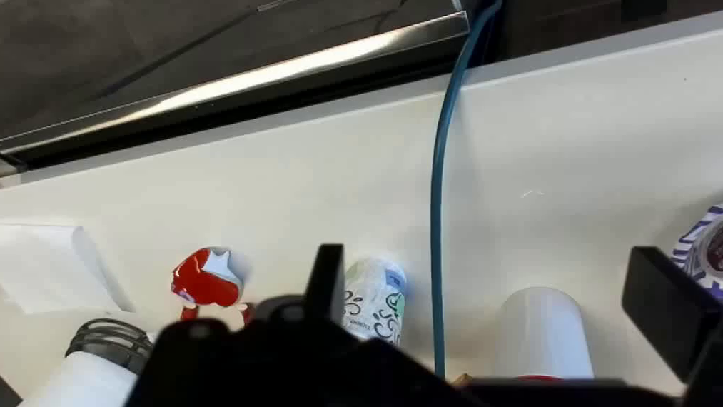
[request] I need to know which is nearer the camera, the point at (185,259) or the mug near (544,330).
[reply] The mug near (544,330)
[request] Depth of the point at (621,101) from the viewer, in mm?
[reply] 370 mm
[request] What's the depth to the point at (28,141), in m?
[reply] 0.638 m
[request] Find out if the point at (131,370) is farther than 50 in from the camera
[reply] Nope
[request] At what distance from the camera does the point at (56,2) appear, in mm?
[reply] 1454 mm
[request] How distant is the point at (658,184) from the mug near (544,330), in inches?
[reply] 5.8 in
